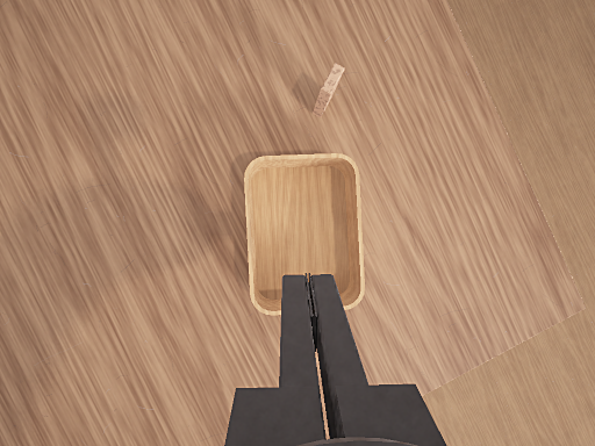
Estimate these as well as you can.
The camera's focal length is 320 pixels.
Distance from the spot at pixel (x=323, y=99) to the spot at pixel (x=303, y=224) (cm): 10.7 centimeters
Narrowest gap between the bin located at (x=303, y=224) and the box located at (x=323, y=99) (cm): 4.1 centimeters
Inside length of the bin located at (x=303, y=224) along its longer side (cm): 11.8 centimeters
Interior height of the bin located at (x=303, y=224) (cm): 3.7 centimeters
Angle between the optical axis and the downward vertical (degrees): 4 deg
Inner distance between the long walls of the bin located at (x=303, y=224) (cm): 8.4 centimeters
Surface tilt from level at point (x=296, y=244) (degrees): 0 deg
